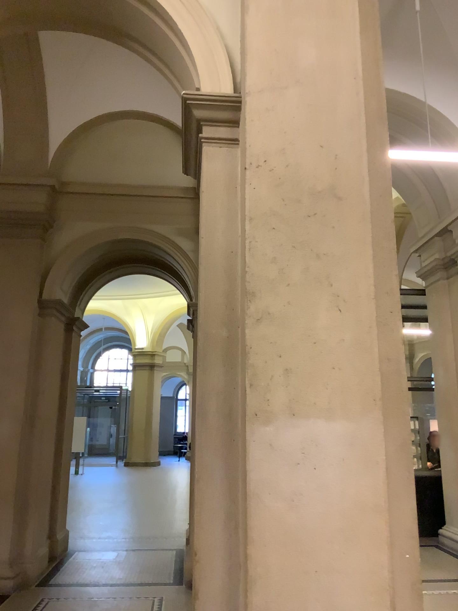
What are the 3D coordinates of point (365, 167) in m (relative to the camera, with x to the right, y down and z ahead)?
(0.61, -0.59, 2.27)

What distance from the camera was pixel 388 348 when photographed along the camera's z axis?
2.12 meters

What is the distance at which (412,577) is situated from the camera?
6.68 ft

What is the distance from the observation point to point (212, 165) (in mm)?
2359

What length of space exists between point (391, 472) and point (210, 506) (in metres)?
0.72

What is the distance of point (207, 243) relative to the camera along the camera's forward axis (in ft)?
7.41

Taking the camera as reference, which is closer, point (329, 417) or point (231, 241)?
point (329, 417)

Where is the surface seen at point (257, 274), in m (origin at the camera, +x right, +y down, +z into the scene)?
(0.12, -0.10, 2.06)

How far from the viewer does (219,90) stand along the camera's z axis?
7.98ft

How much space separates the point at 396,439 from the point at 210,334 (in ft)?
2.81

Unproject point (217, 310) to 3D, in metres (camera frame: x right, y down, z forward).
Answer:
(-0.05, 0.05, 2.20)

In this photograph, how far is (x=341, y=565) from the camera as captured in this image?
182 cm

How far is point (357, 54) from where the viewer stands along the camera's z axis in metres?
2.37

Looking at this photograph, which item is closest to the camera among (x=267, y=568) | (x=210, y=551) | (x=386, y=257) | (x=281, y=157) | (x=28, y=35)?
(x=267, y=568)

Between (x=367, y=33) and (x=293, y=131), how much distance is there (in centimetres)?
69

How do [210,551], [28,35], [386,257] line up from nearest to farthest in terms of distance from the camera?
[210,551]
[386,257]
[28,35]

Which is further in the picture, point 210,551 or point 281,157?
point 281,157

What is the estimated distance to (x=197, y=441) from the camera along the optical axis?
205cm

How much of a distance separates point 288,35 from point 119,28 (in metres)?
1.19

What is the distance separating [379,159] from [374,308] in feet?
2.51

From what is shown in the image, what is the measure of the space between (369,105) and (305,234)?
740 mm

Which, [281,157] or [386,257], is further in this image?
[386,257]

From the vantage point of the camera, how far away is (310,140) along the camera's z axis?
2.21 meters
